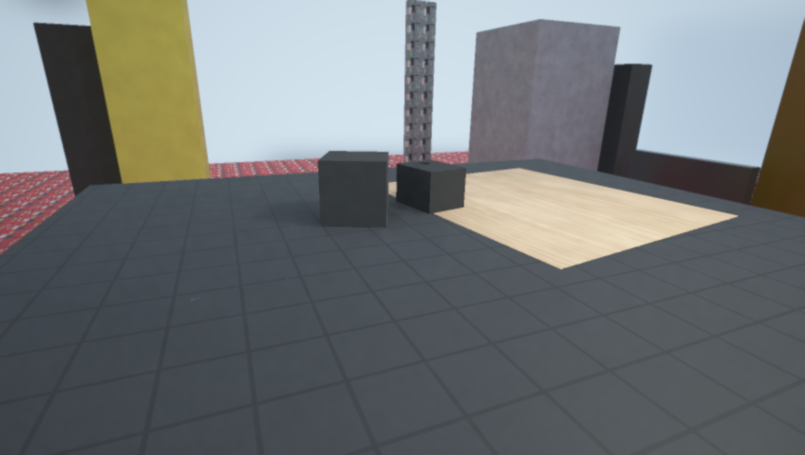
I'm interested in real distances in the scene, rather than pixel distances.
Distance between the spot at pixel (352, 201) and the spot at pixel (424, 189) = 11.5 centimeters
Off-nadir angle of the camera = 72°
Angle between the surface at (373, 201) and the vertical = 0°
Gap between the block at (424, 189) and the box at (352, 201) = 3.5 centimeters
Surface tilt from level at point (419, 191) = 90°
